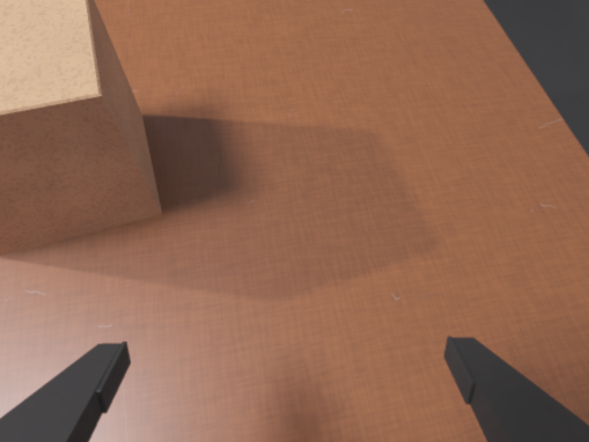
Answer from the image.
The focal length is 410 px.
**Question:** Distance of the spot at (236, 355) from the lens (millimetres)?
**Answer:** 200 millimetres from the camera.

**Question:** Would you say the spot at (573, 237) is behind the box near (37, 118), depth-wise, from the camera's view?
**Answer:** yes

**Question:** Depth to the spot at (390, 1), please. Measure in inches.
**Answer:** That's 13.3 inches.

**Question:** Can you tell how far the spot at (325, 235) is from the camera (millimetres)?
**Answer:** 231 millimetres, roughly.

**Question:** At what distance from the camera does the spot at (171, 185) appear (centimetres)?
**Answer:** I'd say 24.4 centimetres.

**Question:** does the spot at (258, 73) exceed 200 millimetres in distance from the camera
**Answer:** yes

